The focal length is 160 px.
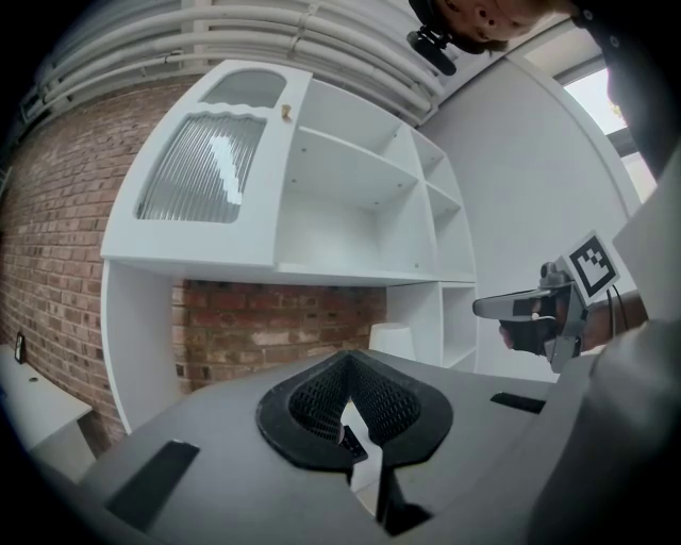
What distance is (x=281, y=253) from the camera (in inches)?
18.23

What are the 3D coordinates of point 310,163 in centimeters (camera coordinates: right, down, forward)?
(-9.4, -29.9, 38.9)

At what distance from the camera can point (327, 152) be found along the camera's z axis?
0.357 metres

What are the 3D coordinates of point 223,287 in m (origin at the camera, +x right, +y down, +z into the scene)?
(-0.377, 0.049, 0.434)

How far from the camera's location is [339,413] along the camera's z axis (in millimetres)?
89

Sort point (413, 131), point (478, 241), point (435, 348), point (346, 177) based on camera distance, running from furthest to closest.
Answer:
point (478, 241), point (413, 131), point (346, 177), point (435, 348)

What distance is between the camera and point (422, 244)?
0.444 metres

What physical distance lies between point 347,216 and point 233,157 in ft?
1.410

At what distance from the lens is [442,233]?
0.665 metres

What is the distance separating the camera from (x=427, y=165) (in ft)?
2.324

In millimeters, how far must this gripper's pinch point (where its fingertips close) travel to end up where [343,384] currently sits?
28

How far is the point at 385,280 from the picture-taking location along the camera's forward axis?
0.373 metres

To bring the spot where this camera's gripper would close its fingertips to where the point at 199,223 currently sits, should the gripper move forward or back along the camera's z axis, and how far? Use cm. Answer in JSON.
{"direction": "forward", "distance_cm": 6.2}

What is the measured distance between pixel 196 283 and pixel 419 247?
0.695 metres

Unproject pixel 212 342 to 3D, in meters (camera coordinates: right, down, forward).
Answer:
(-0.408, 0.217, 0.392)

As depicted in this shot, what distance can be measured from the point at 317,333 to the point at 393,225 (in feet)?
1.558

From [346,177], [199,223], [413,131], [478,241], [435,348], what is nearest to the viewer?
[199,223]

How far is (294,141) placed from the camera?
310 mm

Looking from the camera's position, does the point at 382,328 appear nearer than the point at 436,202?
Yes

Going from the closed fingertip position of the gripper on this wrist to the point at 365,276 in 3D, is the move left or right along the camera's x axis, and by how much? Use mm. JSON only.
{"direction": "right", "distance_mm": 31}

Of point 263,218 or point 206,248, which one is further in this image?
point 263,218

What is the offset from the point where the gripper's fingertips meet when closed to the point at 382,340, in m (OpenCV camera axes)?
(0.093, 0.127, 0.293)

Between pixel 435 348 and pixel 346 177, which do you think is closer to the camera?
pixel 435 348

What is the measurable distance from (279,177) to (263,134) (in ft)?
0.354

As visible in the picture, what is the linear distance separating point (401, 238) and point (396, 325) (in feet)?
0.926

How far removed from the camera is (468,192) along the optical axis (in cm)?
80.4

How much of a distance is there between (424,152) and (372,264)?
2.018 ft
